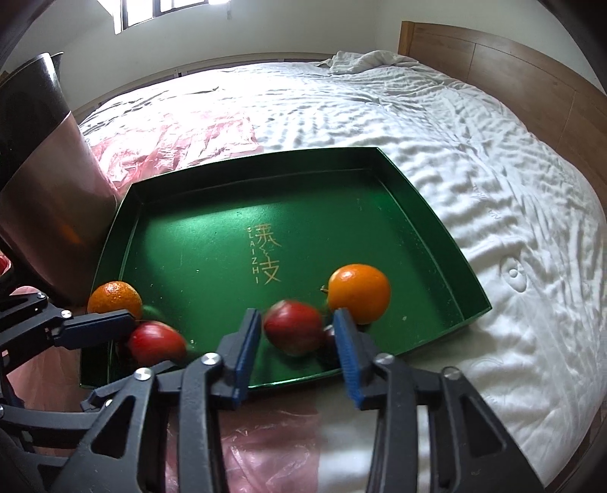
| further back: the surface at (x=188, y=115) or the surface at (x=147, y=237) | The surface at (x=188, y=115). |
| depth at the surface at (x=186, y=176) | 0.231 meters. |
| spatial distance the surface at (x=319, y=382) to the surface at (x=251, y=90) | 0.689 meters. |
| distance camera to the surface at (x=251, y=90) | 0.531 meters. |
| measured depth of the surface at (x=319, y=382) | 0.120 meters. |
| est. distance the surface at (x=261, y=152) to the surface at (x=120, y=169) | 0.231 meters. |
| the surface at (x=147, y=237) → the surface at (x=186, y=176) length | 0.081 meters. |
